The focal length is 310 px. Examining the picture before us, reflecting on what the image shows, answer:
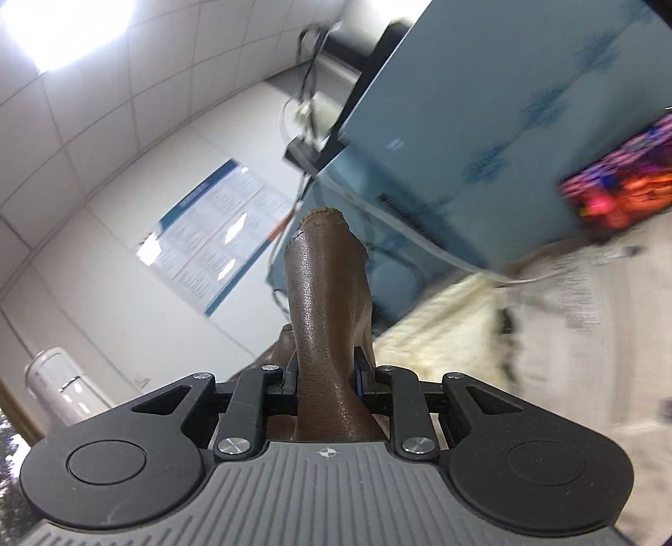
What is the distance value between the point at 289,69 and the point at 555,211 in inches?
154.68

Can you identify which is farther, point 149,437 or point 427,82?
point 427,82

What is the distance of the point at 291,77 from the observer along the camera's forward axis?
3147 millimetres

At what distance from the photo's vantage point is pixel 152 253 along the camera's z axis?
2022mm

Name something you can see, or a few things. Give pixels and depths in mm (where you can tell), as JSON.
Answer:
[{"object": "wall poster", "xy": [210, 235], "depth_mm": 2225}, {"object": "blue partition", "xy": [483, 126], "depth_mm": 234}, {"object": "water dispenser", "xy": [54, 391]}]

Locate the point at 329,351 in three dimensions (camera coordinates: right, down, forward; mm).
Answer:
(1, 22, 95)

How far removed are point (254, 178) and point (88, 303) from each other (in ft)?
5.454

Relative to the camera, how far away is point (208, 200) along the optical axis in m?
2.304

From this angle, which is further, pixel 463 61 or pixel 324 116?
pixel 324 116

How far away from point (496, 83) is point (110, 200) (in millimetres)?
2623

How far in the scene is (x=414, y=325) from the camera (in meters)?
0.372

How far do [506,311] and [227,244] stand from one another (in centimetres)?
218.2

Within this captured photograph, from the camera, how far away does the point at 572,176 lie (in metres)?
0.215

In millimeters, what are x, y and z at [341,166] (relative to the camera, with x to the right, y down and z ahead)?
(21, -152, 401)

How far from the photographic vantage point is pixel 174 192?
2.222 m

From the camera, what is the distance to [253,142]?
2639 mm

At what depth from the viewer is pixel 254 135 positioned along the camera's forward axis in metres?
2.665

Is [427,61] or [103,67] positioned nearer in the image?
[427,61]
